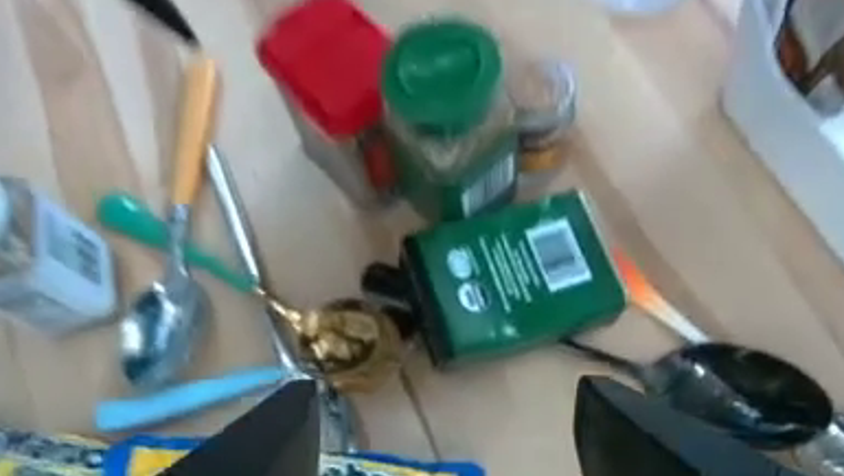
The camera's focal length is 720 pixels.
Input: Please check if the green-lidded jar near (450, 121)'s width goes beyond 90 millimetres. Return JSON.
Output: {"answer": false}
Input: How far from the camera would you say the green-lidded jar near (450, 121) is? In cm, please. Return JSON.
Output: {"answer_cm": 24.8}
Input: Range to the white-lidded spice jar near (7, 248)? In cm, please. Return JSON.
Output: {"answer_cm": 28.3}
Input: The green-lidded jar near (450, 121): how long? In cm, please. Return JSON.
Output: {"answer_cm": 8.2}
